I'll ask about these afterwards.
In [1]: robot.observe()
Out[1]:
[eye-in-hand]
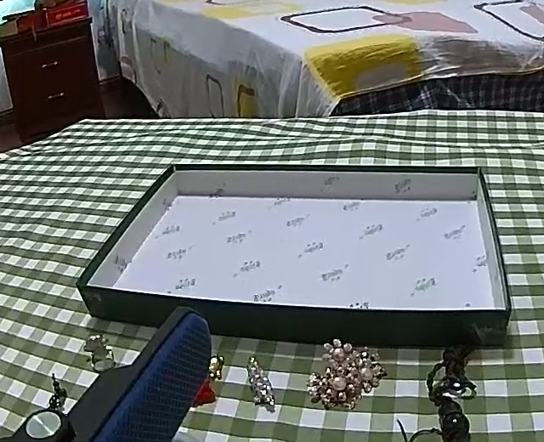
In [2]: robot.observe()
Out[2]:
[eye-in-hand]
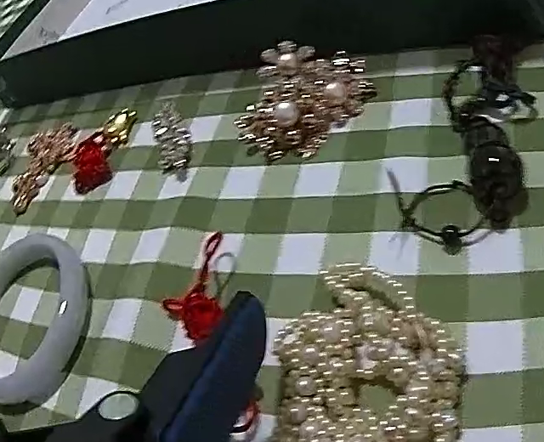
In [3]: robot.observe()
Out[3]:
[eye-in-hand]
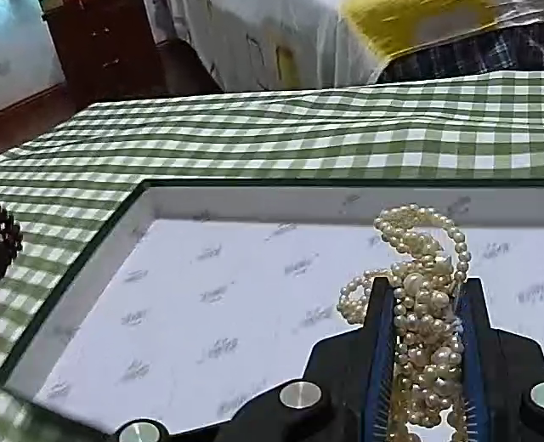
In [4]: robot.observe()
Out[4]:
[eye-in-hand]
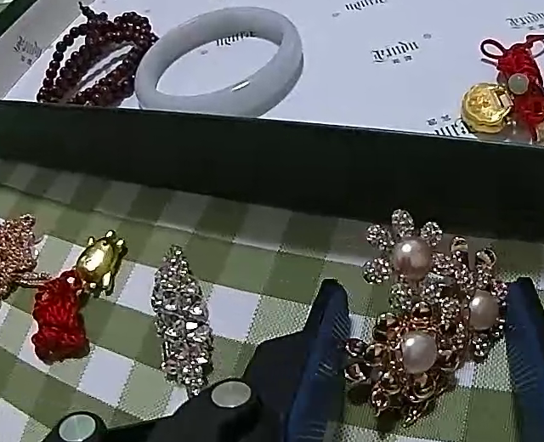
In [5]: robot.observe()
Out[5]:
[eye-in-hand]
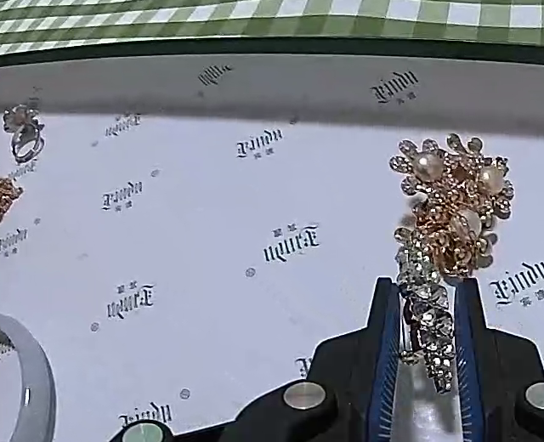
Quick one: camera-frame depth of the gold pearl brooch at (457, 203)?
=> 15.3 cm.
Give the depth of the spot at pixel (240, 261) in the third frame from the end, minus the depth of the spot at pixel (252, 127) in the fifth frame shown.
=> 16.4 cm.
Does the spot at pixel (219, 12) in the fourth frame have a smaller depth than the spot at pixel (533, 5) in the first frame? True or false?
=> True.
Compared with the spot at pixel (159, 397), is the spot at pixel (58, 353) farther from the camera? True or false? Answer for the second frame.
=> True.
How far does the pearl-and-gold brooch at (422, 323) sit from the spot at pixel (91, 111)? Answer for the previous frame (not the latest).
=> 11.2 cm.
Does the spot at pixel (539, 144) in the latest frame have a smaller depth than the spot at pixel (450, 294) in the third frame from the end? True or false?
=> False.
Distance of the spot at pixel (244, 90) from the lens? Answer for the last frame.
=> 20.4 cm.
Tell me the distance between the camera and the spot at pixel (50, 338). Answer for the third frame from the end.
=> 33.5 cm.
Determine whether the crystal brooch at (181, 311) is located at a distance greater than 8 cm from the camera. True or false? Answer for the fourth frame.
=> True.
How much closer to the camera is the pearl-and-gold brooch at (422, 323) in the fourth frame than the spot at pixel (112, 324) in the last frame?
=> 5.5 cm.
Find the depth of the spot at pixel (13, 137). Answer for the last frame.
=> 25.8 cm.
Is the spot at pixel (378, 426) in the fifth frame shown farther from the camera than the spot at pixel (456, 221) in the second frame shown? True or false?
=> False.
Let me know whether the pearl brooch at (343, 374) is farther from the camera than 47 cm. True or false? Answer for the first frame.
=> False.
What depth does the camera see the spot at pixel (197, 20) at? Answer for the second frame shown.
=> 21.4 cm.
